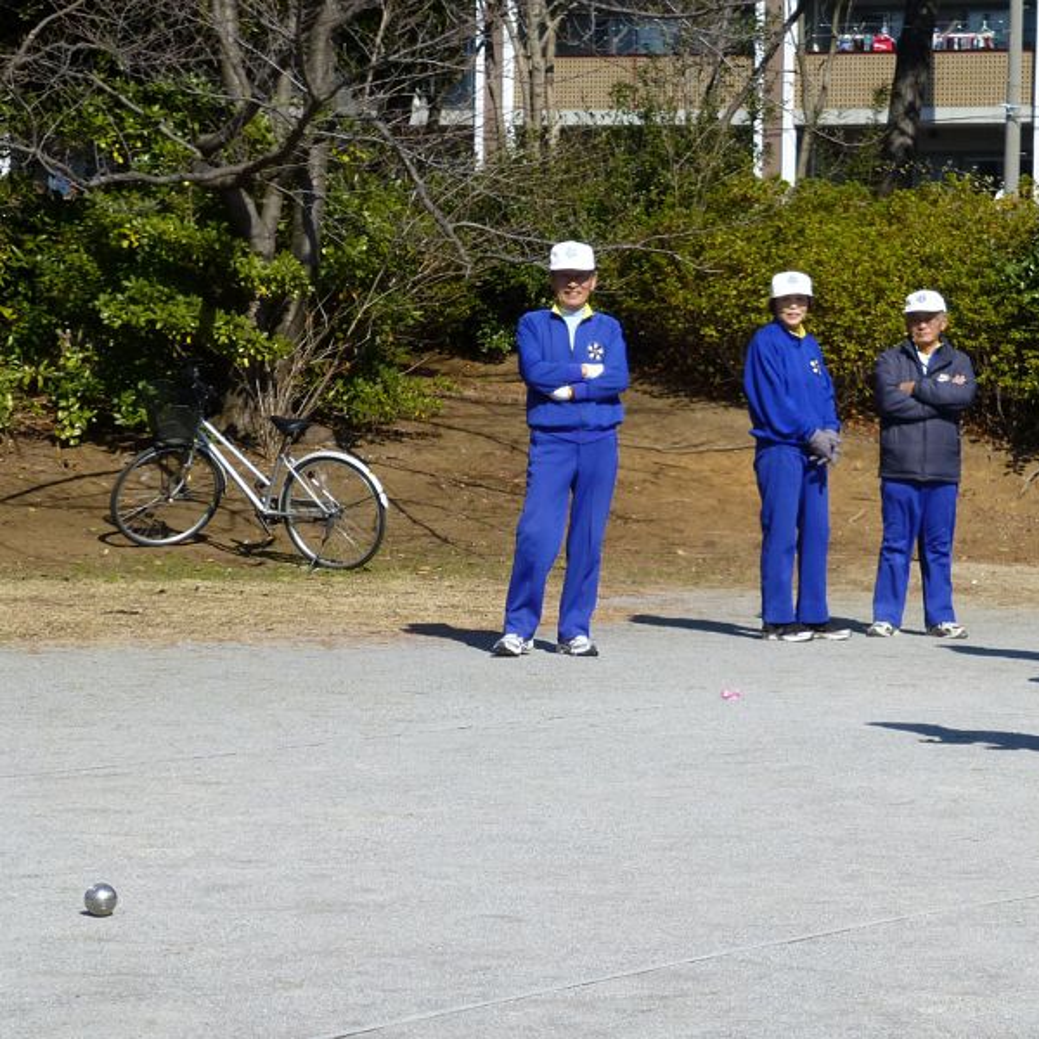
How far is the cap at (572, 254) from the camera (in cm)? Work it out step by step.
Opposite edges: (548, 257), (595, 257)
Actual size across the view ≈ 19.5 cm
Size in the image = 595 - 548 = 47 px
Focal length ≈ 4070 px
Distance = focal length × actual size / size in the image = 4070 × 19.5 / 47 = 1688.6 cm
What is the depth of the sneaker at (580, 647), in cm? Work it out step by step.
Opposite edges: (557, 646), (598, 648)
Actual size across the view ≈ 17.4 cm
Size in the image = √((598 - 557)² + (648 - 646)²) = 41 px
Distance = focal length × actual size / size in the image = 4070 × 17.4 / 41 = 1727.3 cm
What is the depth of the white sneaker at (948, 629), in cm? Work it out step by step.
Opposite edges: (927, 630), (967, 630)
Actual size across the view ≈ 18.3 cm
Size in the image = 967 - 927 = 40 px
Distance = focal length × actual size / size in the image = 4070 × 18.3 / 40 = 1862.0 cm
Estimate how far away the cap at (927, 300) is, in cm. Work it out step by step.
Opposite edges: (903, 306), (946, 304)
Actual size across the view ≈ 19.6 cm
Size in the image = √((946 - 903)² + (306 - 304)²) = 43 px
Distance = focal length × actual size / size in the image = 4070 × 19.6 / 43 = 1855.2 cm
